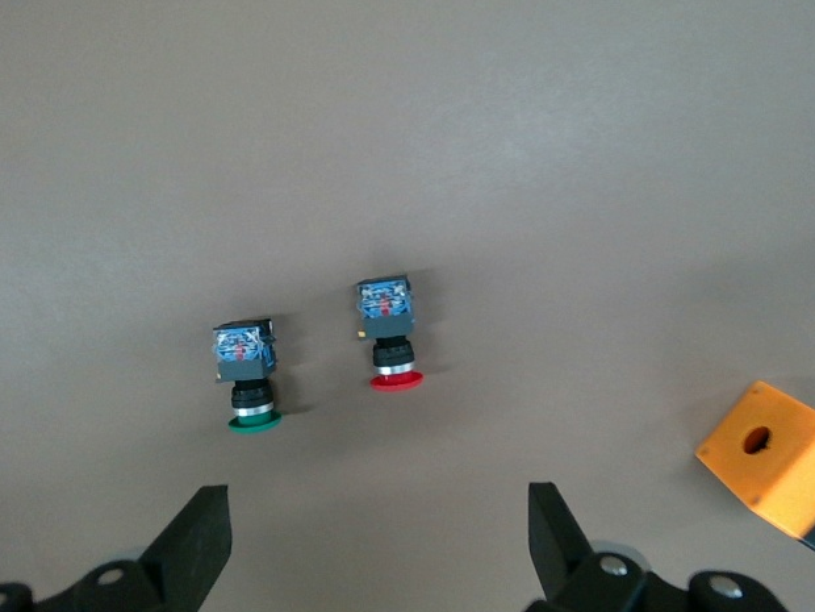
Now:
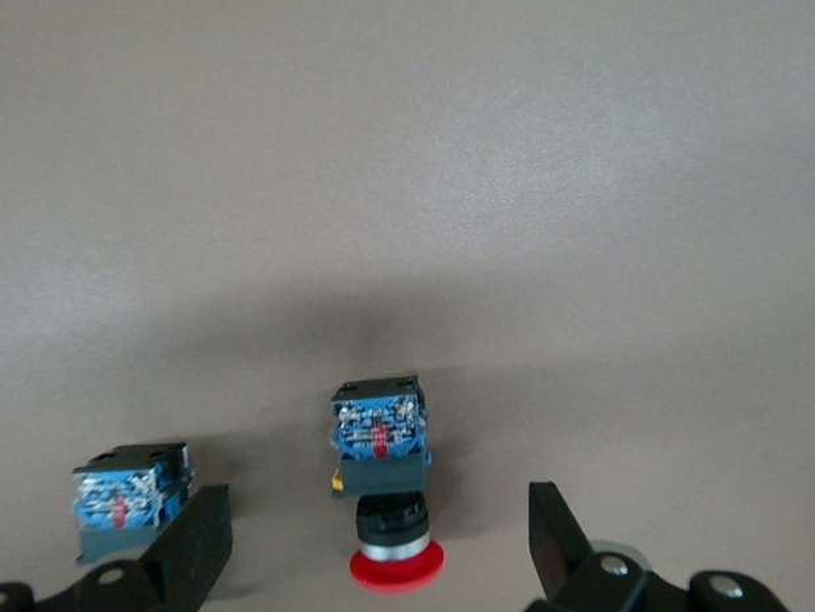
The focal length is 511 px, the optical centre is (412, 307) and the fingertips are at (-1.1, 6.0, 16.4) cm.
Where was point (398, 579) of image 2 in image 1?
[396, 384]
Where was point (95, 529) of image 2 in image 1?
[226, 361]
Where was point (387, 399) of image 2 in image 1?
[388, 283]
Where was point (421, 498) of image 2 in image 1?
[409, 342]
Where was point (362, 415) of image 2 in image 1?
[374, 292]
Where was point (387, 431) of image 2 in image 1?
[388, 301]
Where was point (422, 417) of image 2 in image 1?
[409, 294]
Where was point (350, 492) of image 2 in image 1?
[369, 337]
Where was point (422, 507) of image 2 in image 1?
[410, 347]
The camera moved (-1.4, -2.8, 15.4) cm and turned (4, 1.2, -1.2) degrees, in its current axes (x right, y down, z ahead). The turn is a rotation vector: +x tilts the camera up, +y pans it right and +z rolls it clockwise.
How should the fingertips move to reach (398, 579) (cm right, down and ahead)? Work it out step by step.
In image 1: (396, 384)
Lens distortion: small
Without the rotation = (396, 384) rotated by (-4, -1.2, 1.2) degrees = (383, 421)
Parallax in y = 421 - 579 = -158 px
Pixels from centre = 421 - 307 = 114 px
Depth = (focal length · move down - pixels from centre · move ahead) / parallax = (511 · (-2.8) - 114 · 15.4) / (-158) = (-1430.8 - 1755.6) / (-158) = -3186.4 / (-158) = 20.2 cm
Right of the camera ≈ -0.6 cm
Down from the camera ≈ 10.9 cm
Offset = (right, down, depth) - fingertips = (-0.6, 10.9, 20.2) - (-1.1, 6.0, 16.4) = (0.5, 4.9, 3.8) cm
Would closing now pinch that exact spot? no
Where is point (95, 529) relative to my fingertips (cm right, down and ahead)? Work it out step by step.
In image 1: (226, 361)
Lens distortion: small
Without the rotation = (226, 361) rotated by (-4, -1.2, 1.2) degrees = (210, 394)
Parallax in y = 394 - 529 = -135 px
Pixels from centre = 394 - 307 = 87 px
Depth = (focal length · move down - pixels from centre · move ahead) / parallax = (511 · (-2.8) - 87 · 15.4) / (-135) = (-1430.8 - 1339.8) / (-135) = -2770.6 / (-135) = 20.5 cm
Right of the camera ≈ -12.9 cm
Down from the camera ≈ 9.0 cm
Offset = (right, down, depth) - fingertips = (-12.9, 9.0, 20.5) - (-1.1, 6.0, 16.4) = (-11.8, 3.0, 4.1) cm
Would closing now pinch that exact spot? no
